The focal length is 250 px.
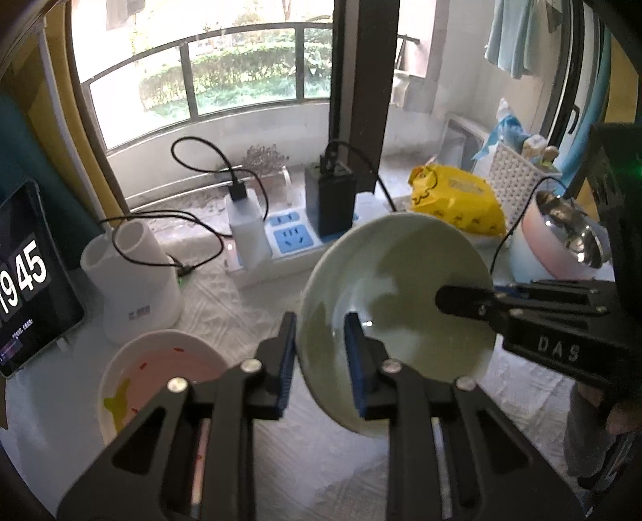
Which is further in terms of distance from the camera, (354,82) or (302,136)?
(302,136)

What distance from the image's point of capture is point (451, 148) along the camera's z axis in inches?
70.29

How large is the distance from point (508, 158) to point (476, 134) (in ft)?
5.890

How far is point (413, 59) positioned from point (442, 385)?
2286 millimetres

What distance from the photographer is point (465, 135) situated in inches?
62.85

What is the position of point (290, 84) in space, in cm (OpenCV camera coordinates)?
(-20.0, -123.4, 141.5)

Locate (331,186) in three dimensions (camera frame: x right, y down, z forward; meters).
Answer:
(0.011, -0.062, 0.206)

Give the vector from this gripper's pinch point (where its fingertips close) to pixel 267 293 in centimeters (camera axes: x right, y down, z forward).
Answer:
(-5.0, -0.2, 10.2)

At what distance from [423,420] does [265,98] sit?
6.124ft

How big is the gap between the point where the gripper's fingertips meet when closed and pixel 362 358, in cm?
5.0

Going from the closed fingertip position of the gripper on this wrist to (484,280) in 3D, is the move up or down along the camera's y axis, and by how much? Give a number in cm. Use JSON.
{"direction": "up", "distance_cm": 2.1}

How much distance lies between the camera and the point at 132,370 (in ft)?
0.433

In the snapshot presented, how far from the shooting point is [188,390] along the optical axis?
0.209 ft

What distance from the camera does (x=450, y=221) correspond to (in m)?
0.254

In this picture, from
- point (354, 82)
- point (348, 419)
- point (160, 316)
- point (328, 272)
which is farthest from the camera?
point (354, 82)

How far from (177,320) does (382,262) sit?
0.644 ft

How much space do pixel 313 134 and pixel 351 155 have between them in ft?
4.772

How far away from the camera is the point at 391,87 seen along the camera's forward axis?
284 mm

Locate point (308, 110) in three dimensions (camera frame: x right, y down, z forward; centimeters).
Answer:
(-7.4, -103.4, 148.8)

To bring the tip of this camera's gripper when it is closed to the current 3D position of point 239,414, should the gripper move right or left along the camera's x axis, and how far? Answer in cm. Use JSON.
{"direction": "left", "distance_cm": 2.2}

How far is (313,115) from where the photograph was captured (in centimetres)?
151.6

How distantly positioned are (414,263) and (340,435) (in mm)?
139

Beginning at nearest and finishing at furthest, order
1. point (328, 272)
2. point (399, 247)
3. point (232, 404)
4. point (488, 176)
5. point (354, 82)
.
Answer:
point (232, 404) < point (328, 272) < point (399, 247) < point (354, 82) < point (488, 176)

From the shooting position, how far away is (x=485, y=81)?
4.634 ft

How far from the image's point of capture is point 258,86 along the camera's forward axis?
135.2 centimetres

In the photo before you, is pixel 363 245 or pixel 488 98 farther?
pixel 488 98
